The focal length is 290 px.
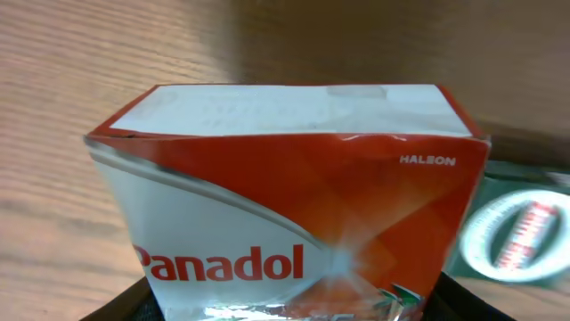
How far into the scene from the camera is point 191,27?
0.138m

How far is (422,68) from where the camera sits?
0.137 m

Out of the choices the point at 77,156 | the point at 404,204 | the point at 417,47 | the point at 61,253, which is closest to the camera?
the point at 404,204

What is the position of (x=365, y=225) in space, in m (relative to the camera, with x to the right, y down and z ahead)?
(0.015, 0.012, 0.056)

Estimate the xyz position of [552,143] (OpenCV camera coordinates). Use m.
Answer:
(0.137, -0.009, 0.147)

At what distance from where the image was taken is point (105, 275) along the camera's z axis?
217mm

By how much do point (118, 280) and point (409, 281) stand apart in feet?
0.748

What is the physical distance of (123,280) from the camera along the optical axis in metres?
0.217

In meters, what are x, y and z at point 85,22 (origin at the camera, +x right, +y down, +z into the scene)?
(-0.099, -0.068, 0.141)

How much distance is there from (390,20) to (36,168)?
0.730 feet

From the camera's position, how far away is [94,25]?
14.2 cm

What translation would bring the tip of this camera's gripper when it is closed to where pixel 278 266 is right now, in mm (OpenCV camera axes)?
(-1, -12, -37)

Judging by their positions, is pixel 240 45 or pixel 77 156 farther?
pixel 77 156

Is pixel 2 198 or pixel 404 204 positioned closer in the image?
pixel 404 204

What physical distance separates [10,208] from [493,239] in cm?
29.9

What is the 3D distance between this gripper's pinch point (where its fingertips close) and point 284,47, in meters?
0.098

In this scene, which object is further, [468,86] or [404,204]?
[468,86]

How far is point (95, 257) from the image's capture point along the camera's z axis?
0.210 m

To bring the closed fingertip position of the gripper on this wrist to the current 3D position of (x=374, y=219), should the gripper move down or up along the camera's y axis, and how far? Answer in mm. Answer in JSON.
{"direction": "up", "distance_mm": 22}

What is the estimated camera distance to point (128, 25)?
14.0 cm

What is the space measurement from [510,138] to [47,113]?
0.254m

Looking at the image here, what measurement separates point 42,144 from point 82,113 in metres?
0.038

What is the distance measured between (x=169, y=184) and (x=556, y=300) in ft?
0.851

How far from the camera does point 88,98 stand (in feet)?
0.518

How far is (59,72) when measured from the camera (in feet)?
0.503

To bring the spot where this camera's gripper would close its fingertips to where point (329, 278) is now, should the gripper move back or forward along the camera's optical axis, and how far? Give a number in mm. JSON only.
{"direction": "back", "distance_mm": 35}

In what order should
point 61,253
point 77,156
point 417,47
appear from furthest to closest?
point 61,253 > point 77,156 > point 417,47
